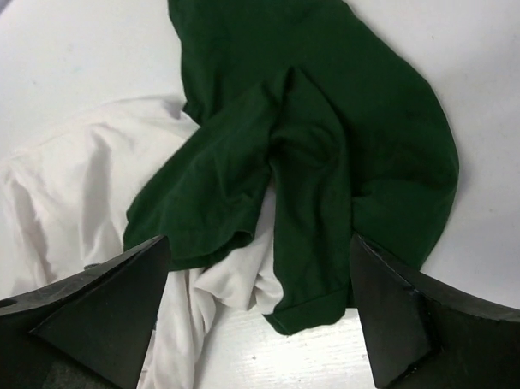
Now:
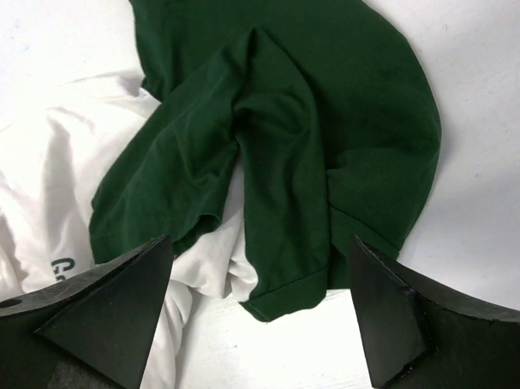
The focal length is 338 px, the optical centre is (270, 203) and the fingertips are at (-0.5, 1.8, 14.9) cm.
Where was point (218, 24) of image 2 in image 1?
[258, 60]
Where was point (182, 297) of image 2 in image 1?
[208, 307]
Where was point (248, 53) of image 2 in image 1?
[284, 88]
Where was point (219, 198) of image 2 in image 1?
[253, 217]
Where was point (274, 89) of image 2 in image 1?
[307, 121]
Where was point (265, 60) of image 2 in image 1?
[300, 95]
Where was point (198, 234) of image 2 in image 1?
[230, 249]
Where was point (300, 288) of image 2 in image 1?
[322, 304]
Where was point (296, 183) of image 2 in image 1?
[324, 207]
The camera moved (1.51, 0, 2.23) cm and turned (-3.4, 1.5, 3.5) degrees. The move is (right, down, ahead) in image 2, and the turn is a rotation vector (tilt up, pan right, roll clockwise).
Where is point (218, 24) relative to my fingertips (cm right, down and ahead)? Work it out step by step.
Same point in image 1: (258, 60)
Lens distortion: small, but the shift is too small to rely on once the turn is undone
Depth ≈ 26.7 cm
Right of the camera ≈ -4.2 cm
Down from the camera ≈ -14.3 cm
Offset = (right, down, depth) - fingertips = (-4.2, -14.3, 26.7) - (-0.5, 1.8, 14.9) = (-3.7, -16.1, 11.8) cm
Would the fingertips close on that exact spot? no
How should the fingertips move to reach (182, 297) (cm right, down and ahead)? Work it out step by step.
Same point in image 1: (208, 307)
Lens distortion: small
Without the rotation = (208, 307) rotated by (3.4, -1.5, -3.5) degrees = (206, 290)
Disparity in x = 206 - 182 = 24 px
Pixels from centre = 206 - 270 = -64 px
Depth = (focal length · move right - pixels from centre · move ahead) / disparity = (338 · 1.51 - (-64) · 2.23) / 24 = (510.38 - (-142.72)) / 24 = 653.1 / 24 = 27.2 cm
Right of the camera = (x - centre x) · depth / focal length = (182 - 270) · 27.2 / 338 = -7.1 cm
Down from the camera = (y - centre y) · depth / focal length = (297 - 203) · 27.2 / 338 = 7.6 cm
Offset = (right, down, depth) - fingertips = (-7.1, 7.6, 27.2) - (-0.5, 1.8, 14.9) = (-6.6, 5.8, 12.3) cm
Would the fingertips close on that exact spot? no
